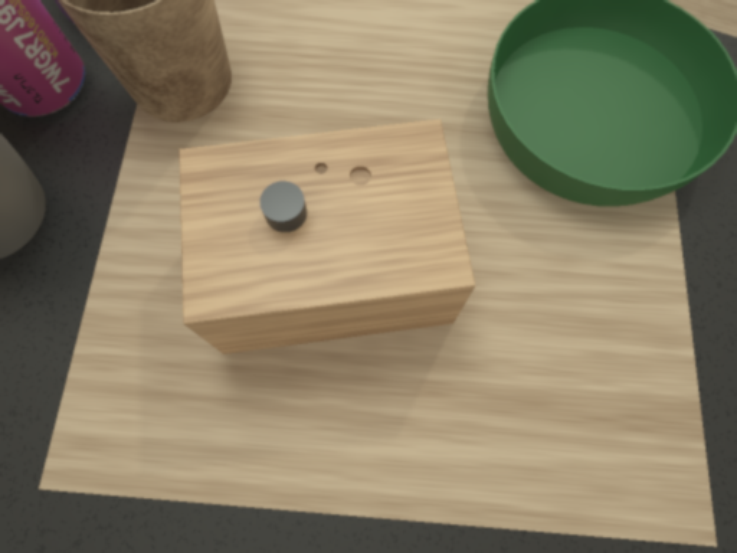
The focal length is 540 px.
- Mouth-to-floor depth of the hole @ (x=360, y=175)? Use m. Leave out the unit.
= 0.003
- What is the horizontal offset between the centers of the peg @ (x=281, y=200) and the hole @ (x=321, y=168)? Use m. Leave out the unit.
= 0.026
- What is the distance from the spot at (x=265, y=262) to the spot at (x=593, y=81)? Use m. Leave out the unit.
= 0.236
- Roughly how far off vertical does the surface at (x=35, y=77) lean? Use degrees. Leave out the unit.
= 0
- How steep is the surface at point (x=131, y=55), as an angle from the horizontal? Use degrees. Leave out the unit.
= 87
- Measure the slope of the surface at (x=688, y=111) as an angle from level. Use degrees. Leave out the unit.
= 0
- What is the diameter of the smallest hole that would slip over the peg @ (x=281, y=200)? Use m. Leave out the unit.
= 0.018
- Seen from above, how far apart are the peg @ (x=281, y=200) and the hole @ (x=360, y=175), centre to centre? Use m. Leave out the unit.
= 0.037
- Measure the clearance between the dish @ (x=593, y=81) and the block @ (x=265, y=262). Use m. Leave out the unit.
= 0.045
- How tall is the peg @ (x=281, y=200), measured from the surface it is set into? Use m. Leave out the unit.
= 0.012
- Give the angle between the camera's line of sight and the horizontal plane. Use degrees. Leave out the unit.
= 71
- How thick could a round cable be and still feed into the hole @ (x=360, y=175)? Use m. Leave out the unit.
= 0.010
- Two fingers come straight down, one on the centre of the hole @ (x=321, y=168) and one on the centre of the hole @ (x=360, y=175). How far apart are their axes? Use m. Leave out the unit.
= 0.018
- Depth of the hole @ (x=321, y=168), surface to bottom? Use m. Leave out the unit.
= 0.003
